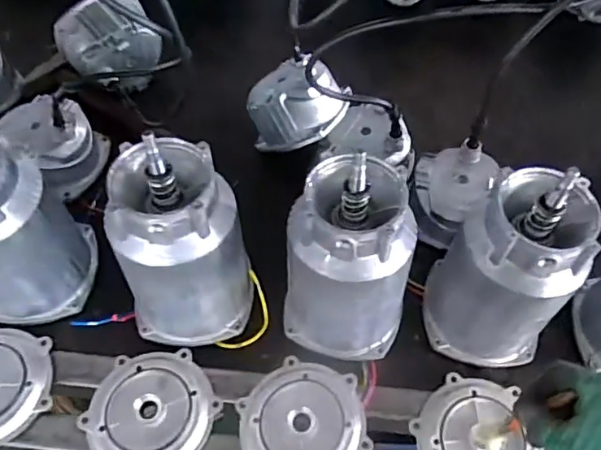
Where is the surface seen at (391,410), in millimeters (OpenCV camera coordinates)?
(96, 196, 578)

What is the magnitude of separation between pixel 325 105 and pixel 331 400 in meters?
0.368

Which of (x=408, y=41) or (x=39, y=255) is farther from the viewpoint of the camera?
(x=408, y=41)

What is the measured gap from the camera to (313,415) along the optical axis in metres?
0.562

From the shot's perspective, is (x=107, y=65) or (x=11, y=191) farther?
(x=107, y=65)

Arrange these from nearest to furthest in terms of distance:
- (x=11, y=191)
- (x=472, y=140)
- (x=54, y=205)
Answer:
1. (x=11, y=191)
2. (x=54, y=205)
3. (x=472, y=140)

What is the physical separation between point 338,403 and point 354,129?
0.341 metres

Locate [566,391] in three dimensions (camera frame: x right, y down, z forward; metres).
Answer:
(0.208, 0.130, 0.422)

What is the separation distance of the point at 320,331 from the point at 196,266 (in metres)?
0.157

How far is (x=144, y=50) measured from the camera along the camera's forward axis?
0.800 metres

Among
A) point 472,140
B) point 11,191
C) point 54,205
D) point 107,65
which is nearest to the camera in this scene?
point 11,191

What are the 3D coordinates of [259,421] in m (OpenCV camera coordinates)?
(-0.042, 0.199, 0.563)

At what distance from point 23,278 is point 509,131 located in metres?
0.679

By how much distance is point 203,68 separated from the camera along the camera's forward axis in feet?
2.761

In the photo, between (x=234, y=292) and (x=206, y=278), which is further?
(x=234, y=292)

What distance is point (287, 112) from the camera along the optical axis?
2.272 ft

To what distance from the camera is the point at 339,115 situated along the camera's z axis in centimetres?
71.8

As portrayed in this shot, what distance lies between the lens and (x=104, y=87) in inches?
30.38

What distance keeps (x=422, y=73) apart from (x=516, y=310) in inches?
18.21

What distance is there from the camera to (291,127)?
2.307 feet

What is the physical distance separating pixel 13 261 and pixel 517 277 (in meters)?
0.463

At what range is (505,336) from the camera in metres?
0.565

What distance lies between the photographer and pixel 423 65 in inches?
33.96
